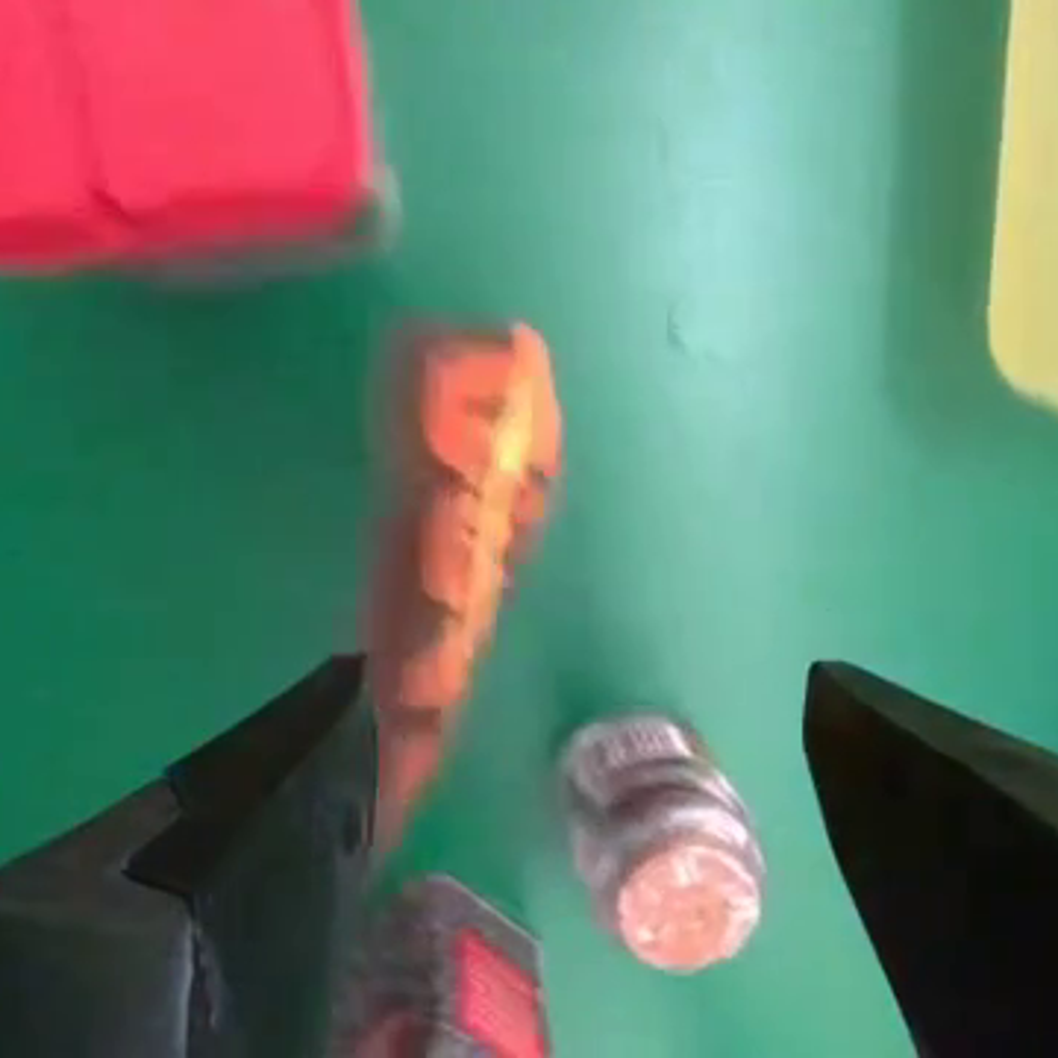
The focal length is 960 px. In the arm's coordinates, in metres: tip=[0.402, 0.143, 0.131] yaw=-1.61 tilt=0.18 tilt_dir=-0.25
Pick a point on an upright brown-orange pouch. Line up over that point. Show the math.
Upright brown-orange pouch: at (451, 559)
Where the gripper would land: (531, 511)
Gap right in the image: about -0.018 m
Gap up in the image: about 0.009 m, after correcting for the viewing angle (in raw pixels, the point is below the landing spot)
Image right, in the arm's axes = (cos(yaw), sin(yaw)) = (cos(-1.61), sin(-1.61)) = (-0.039, -0.999)
Image up, in the arm's axes = (-sin(yaw), cos(yaw)) = (0.999, -0.039)
Move = gap right * image right + gap up * image up = -0.018 * (-0.039, -0.999) + 0.009 * (0.999, -0.039) = (0.010, 0.018) m
Target = tip + move = (0.402, 0.143) + (0.010, 0.018) = (0.412, 0.161) m
Length of the move = sqrt(0.010^2 + 0.018^2) = 0.021 m
Lined up before moving (within 0.02 m)? 0.021 >= 0.02, so no
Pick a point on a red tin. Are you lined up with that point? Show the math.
Red tin: at (451, 997)
Where the gripper would land: (531, 511)
Gap right in the image: about -0.021 m
Gap up in the image: about -0.108 m
Image right, in the arm's axes = (cos(yaw), sin(yaw)) = (cos(-1.61), sin(-1.61)) = (-0.039, -0.999)
Image up, in the arm's axes = (-sin(yaw), cos(yaw)) = (0.999, -0.039)
Move = gap right * image right + gap up * image up = -0.021 * (-0.039, -0.999) + (-0.108) * (0.999, -0.039) = (-0.107, 0.025) m
Target = tip + move = (0.402, 0.143) + (-0.107, 0.025) = (0.295, 0.168) m
Length of the move = sqrt((-0.107)^2 + 0.025^2) = 0.110 m
Lined up (within 0.02 m)? 0.110 >= 0.02, so no
